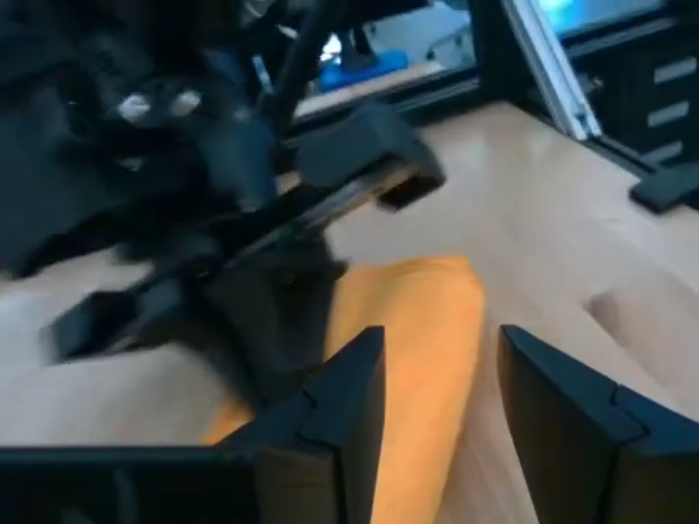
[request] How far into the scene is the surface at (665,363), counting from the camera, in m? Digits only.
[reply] 0.173
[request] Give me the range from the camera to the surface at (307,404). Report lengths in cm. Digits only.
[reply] 6.9
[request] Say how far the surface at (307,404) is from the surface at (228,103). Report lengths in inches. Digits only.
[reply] 5.0
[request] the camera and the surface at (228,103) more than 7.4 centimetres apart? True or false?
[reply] true
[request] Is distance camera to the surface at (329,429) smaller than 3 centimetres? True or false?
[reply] false
